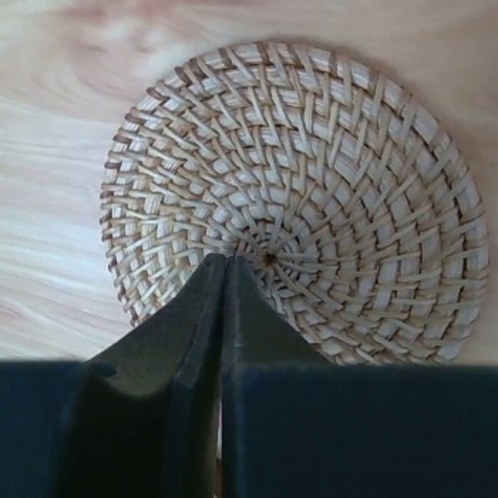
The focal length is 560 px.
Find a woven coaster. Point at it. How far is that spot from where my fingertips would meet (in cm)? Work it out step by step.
Where the fingertips would meet: pixel (226, 269), depth ≈ 14.9 cm
Woven coaster: pixel (278, 154), depth ≈ 13.9 cm
Forward = object depth − fingertip depth = 13.9 − 14.9 = -1.0 cm
Right of the fingertips ≈ 1.3 cm
Down from the fingertips ≈ -3.0 cm
Total distance = √(forward² + right² + down²) = √((-1.0)² + 1.3² + (-3.0)²) = 3.4 cm
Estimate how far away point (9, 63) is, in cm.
16.7
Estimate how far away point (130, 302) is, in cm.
16.9
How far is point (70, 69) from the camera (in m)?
0.160
